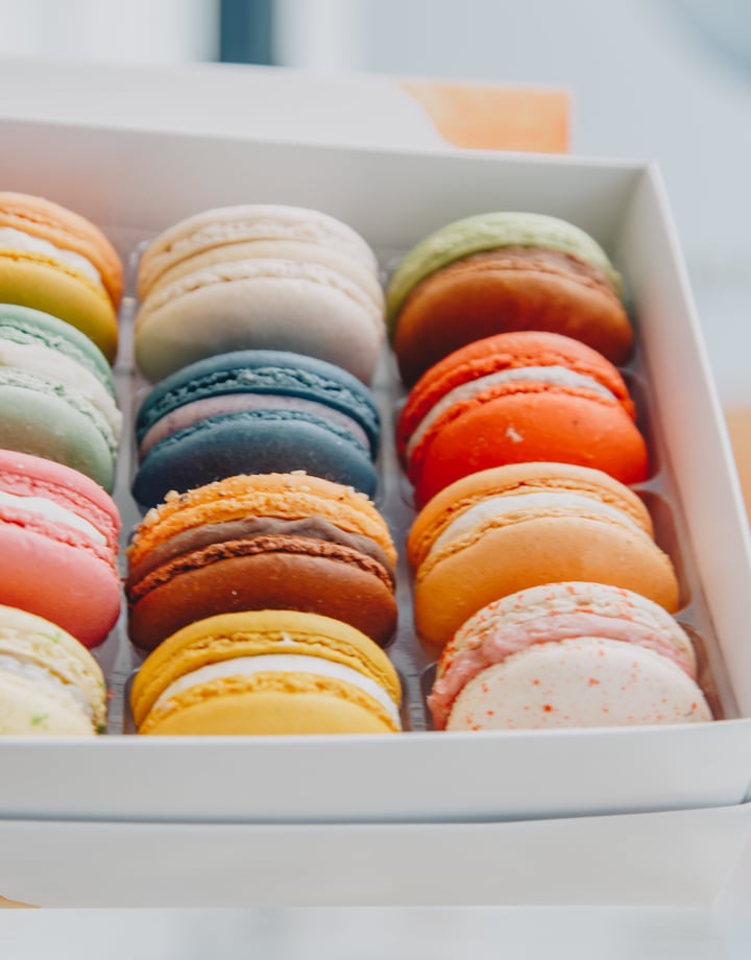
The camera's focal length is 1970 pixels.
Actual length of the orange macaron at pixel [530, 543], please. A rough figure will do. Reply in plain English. It's about 44 mm long.
